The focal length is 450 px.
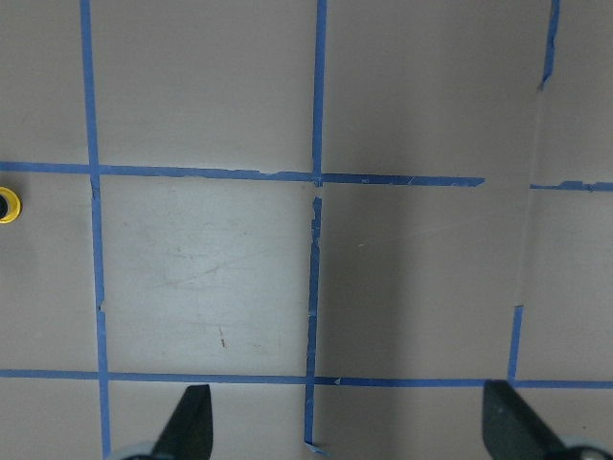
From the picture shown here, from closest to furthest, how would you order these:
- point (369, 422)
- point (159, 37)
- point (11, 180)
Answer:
1. point (159, 37)
2. point (11, 180)
3. point (369, 422)

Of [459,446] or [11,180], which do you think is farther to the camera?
[459,446]

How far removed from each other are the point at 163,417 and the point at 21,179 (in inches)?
12.50

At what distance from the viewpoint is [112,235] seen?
0.494 metres

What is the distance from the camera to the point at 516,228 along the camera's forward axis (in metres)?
0.505

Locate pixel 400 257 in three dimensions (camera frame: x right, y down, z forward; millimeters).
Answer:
(98, 31, 509)

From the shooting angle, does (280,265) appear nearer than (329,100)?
No

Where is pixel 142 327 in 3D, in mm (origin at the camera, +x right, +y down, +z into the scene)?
(-199, 113, 519)

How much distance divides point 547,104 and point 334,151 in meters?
0.231

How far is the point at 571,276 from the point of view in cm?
51.9

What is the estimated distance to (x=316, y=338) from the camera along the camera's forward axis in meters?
0.528

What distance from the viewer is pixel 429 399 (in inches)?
21.66

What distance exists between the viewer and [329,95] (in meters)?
0.467

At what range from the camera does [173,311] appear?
1.693ft

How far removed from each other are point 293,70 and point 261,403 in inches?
15.25

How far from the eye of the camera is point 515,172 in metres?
0.490

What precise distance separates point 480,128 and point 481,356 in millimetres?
268

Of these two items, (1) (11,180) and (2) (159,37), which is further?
(1) (11,180)

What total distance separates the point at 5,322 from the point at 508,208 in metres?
0.586

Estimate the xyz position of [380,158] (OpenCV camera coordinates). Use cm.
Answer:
(7.1, -7.7, 48.3)

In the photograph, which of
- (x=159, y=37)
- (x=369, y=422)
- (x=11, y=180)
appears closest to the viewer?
(x=159, y=37)

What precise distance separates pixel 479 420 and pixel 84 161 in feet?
1.811

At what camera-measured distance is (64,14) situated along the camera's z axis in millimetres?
442
